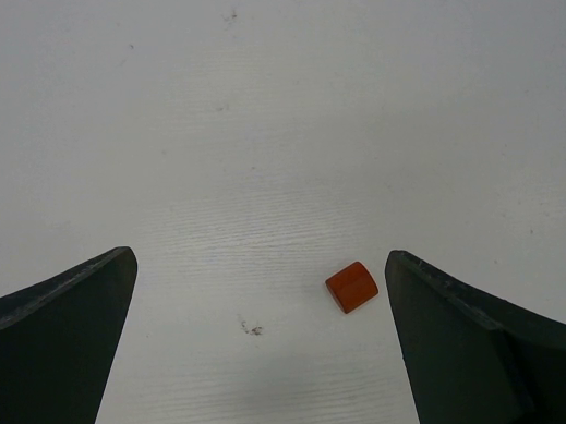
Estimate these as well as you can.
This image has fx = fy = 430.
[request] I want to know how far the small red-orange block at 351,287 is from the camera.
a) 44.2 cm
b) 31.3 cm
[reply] b
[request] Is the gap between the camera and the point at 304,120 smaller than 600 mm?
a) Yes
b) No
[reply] a
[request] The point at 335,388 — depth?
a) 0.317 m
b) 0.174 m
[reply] a
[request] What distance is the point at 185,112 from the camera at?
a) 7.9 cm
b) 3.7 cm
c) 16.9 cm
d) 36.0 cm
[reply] d
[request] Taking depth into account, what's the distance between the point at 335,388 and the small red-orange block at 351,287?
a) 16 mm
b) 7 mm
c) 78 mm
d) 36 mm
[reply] c
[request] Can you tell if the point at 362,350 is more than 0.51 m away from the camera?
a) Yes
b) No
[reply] b
